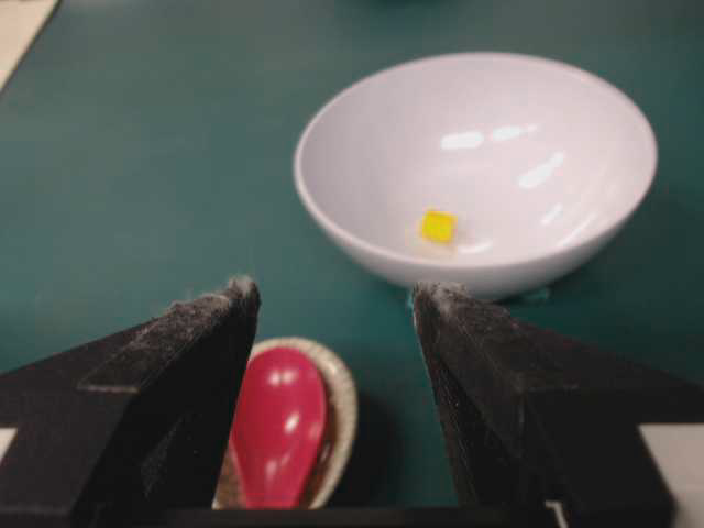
Tell me which of the surface at (x=268, y=265) and the bowl located at (x=484, y=265) sits nearer to the lens. Tell me briefly.
the bowl located at (x=484, y=265)

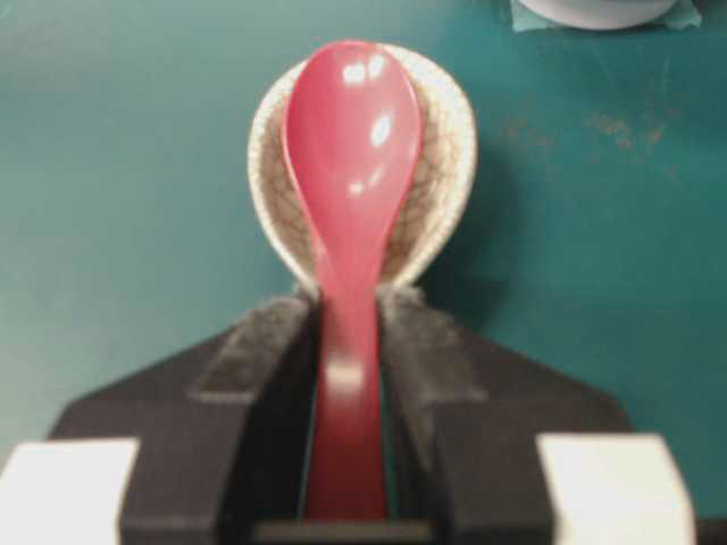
Tell me which of the surface at (x=359, y=376) and the small speckled beige egg-shaped dish located at (x=449, y=183) sits nearer to the lens. Tell me briefly.
the surface at (x=359, y=376)

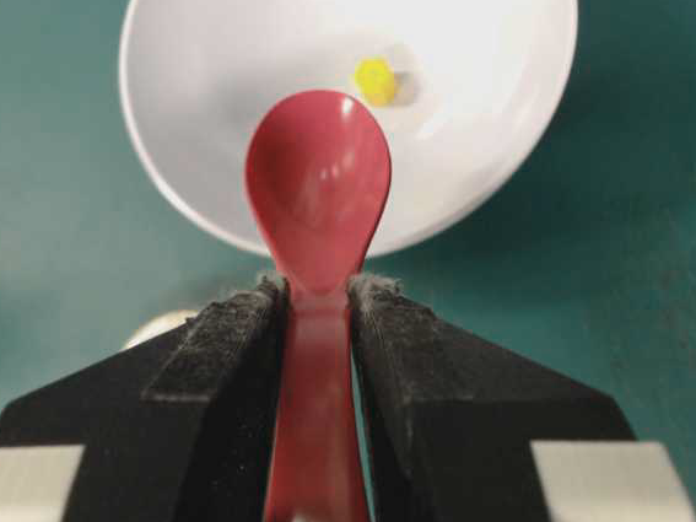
Tell me which of the surface at (x=150, y=294) and the surface at (x=149, y=160) sits nearer to the lens. Tell me briefly.
the surface at (x=149, y=160)

